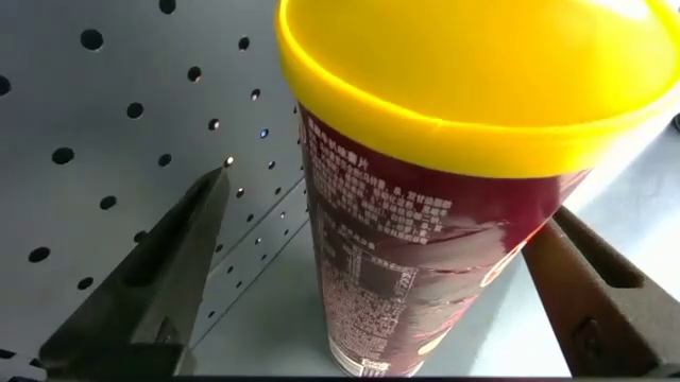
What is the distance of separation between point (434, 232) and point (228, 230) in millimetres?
153

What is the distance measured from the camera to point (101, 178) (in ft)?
0.415

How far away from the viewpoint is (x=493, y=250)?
0.253 feet

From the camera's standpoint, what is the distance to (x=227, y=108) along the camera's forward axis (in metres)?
0.160

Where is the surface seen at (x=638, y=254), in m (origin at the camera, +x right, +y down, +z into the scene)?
(0.224, 0.045, 0.259)

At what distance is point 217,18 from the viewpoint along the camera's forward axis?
0.136 metres

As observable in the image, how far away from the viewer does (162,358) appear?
62 millimetres

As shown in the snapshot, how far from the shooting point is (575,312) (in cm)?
8.5

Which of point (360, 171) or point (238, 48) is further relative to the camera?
point (238, 48)

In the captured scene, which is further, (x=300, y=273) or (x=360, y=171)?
(x=300, y=273)

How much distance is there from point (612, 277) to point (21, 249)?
0.175 meters

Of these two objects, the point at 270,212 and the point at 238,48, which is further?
the point at 270,212

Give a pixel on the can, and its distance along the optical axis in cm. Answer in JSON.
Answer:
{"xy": [425, 233], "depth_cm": 7.0}

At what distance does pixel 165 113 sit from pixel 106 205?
42 mm

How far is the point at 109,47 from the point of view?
0.110m

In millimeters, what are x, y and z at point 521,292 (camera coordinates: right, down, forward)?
(128, 69, 243)

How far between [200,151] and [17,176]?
2.55 inches

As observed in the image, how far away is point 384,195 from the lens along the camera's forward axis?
0.212 feet
